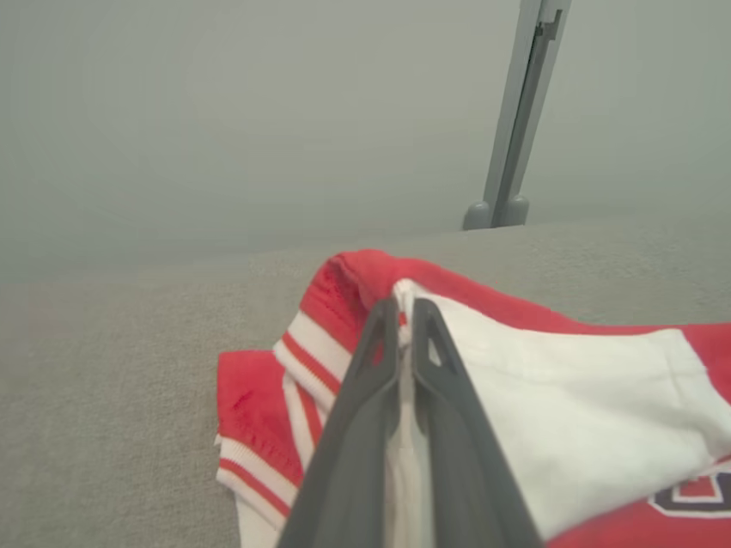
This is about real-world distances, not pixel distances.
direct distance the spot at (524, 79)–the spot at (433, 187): 18.9 centimeters
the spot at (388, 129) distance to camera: 53.5 centimeters
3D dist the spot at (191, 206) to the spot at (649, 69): 66.2 centimeters
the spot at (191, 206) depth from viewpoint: 53.4 centimeters
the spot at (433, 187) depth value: 60.0 centimeters
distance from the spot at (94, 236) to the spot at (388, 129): 37.5 centimeters
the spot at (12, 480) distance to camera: 17.2 centimeters
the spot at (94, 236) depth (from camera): 52.5 centimeters
